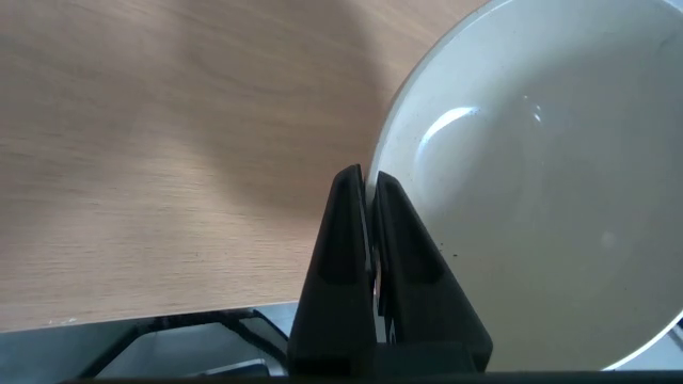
range to the point at [617, 217]: 16.6 cm
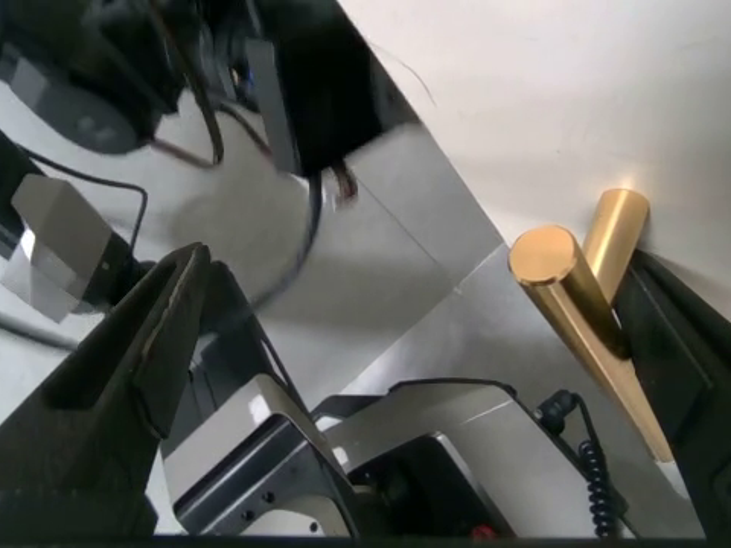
range to the point at [398, 411]: 68.9 cm
